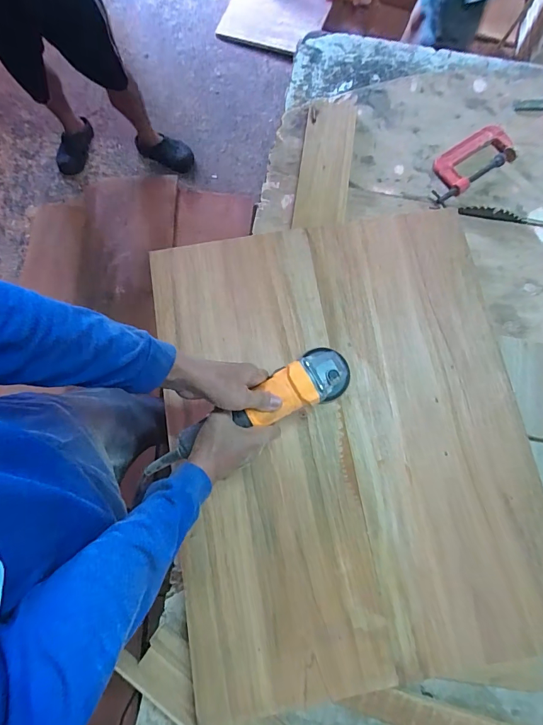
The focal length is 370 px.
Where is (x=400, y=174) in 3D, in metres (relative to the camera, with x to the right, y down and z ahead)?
(0.259, -0.379, 0.746)

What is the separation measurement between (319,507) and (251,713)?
0.29 metres

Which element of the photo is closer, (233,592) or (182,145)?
(233,592)

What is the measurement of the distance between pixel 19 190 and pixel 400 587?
2144 mm

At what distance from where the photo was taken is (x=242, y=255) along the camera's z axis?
65.9cm

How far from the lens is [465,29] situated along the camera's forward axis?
3.881ft

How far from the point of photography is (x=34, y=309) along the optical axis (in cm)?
33.3

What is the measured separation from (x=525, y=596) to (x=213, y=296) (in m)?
0.67

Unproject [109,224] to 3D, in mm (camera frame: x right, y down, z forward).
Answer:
(-692, -588, 1582)

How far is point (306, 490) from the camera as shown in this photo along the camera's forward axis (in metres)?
0.58

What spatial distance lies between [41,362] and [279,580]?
44.9 centimetres

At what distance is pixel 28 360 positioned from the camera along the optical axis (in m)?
0.34

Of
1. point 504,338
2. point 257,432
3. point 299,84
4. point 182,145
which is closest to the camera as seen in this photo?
point 257,432

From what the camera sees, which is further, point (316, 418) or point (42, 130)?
point (42, 130)

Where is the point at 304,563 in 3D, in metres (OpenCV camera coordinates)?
(0.050, 0.303, 0.560)

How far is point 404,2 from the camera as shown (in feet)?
5.83

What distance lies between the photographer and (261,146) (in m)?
1.71

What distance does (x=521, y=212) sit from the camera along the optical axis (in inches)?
28.84

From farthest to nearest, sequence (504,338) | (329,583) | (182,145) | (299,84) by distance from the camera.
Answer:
(182,145) > (299,84) > (504,338) > (329,583)

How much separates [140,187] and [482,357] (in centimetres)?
149.4

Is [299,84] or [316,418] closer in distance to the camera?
[316,418]

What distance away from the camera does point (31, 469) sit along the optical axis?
31.6 cm

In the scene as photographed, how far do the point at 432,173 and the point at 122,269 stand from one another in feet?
3.89
